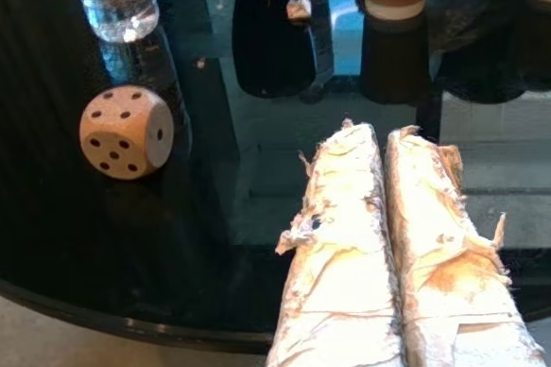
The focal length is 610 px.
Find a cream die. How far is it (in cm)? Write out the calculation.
Position in the image: (127, 132)
Edges: (79, 132), (174, 132)
Size in pixels = 174 - 79 = 95 px
Actual size ≈ 6.6 cm
Depth = focal length * actual size / size in pixels = 610 * 6.6 / 95 = 42.4 cm
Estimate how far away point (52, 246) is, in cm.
40.7
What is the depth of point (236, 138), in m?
0.478
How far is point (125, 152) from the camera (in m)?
0.429
